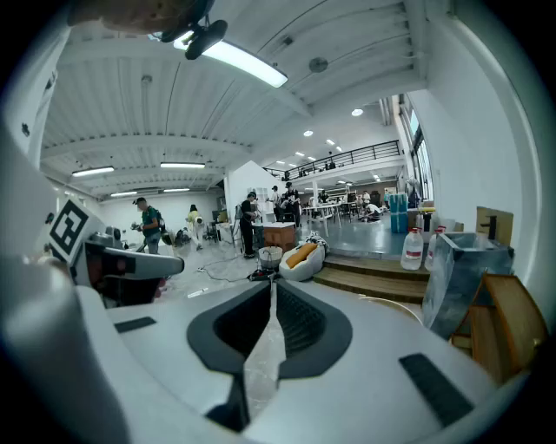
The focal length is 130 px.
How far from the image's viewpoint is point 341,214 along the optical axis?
18.233 ft

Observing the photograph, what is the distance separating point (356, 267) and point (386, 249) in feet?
2.236

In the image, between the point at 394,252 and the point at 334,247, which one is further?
the point at 334,247

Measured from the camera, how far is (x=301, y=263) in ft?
5.933

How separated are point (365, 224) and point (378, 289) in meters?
3.125

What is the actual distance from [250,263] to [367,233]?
2.831 metres

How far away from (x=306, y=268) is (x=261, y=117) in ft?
9.159

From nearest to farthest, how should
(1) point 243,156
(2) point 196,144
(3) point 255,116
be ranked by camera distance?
(3) point 255,116, (2) point 196,144, (1) point 243,156

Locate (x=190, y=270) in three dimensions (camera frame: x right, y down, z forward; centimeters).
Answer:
(-193.1, 119.3, 251.1)

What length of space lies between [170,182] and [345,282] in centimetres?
643.0

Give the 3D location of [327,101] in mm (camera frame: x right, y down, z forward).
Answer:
(863, -1964, 1690)

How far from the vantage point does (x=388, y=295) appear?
1065mm

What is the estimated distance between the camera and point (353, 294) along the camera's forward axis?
135.3cm

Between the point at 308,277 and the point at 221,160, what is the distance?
13.802ft

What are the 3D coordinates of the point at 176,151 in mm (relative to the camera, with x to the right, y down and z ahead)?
(-2572, -1698, 2673)

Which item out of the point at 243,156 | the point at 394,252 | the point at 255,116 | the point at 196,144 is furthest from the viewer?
the point at 243,156

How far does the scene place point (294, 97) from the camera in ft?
5.371

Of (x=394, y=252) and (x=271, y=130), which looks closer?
(x=394, y=252)

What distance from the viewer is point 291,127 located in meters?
2.320

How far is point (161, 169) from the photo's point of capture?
3.255 metres

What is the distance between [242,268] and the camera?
2546 mm

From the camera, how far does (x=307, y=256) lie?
1863 mm

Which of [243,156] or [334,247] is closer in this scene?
[334,247]
